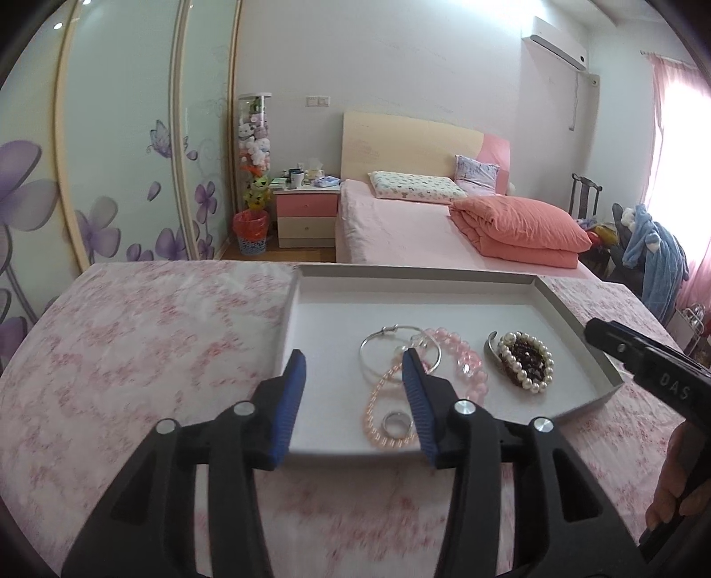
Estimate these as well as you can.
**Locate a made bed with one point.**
(400,222)

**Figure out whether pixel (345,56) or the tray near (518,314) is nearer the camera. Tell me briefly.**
It's the tray near (518,314).

